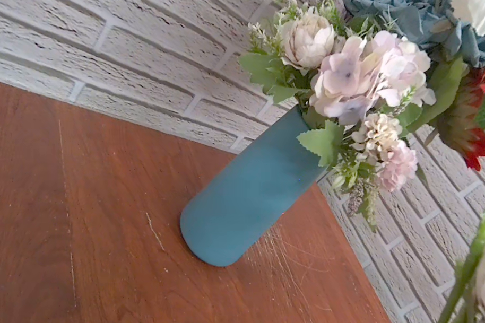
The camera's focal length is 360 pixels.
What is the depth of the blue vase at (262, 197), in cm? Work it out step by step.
True size ≈ 8.4 cm
Edge pixels: (229, 164), (280, 215)
Apparent size = √((280 - 229)² + (215 - 164)²) = 72 px
Distance = focal length · true size / apparent size = 360 · 8.4 / 72 = 42.0 cm
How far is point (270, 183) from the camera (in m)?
0.403
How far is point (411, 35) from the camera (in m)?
0.343
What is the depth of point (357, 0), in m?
0.364
